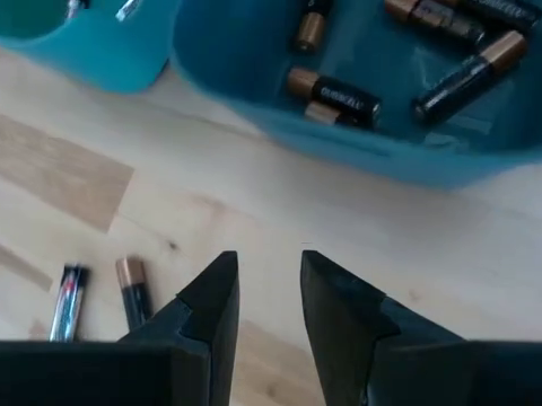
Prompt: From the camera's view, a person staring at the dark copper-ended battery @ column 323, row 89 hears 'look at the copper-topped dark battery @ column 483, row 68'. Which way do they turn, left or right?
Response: right

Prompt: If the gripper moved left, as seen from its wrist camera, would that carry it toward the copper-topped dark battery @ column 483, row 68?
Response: no

